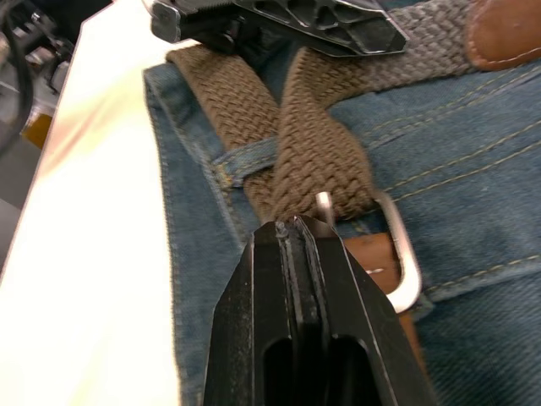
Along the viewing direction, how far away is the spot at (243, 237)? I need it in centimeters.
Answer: Around 12.0cm.
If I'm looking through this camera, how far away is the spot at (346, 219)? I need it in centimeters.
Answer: Roughly 10.2cm.
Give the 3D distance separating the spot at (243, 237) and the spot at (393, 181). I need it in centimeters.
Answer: About 5.5cm, straight-line.
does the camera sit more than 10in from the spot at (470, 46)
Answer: Nope.
